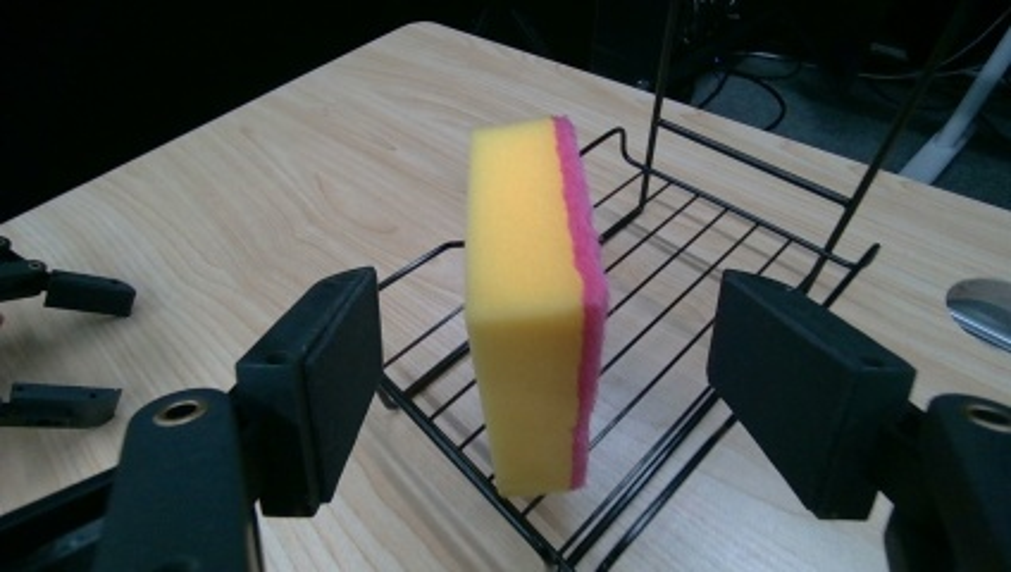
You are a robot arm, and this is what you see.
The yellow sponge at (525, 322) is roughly 2.8 centimeters across.
